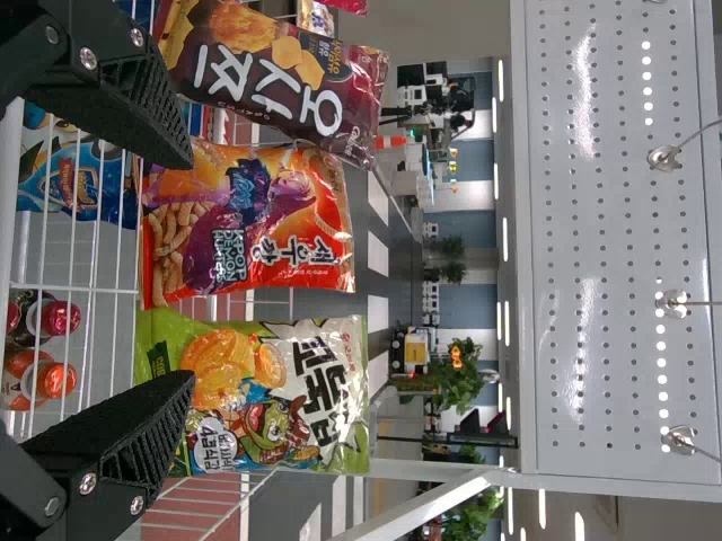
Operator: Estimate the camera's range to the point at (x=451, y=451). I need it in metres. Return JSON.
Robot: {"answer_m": 6.420}
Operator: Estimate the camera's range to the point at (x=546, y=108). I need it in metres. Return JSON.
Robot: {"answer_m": 0.463}
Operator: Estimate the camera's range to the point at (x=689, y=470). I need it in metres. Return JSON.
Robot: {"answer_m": 0.416}
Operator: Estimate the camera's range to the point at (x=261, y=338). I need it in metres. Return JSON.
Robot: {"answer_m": 0.438}
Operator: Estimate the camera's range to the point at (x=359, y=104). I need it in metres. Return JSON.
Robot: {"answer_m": 0.503}
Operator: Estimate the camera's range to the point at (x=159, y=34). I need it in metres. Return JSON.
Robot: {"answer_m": 0.435}
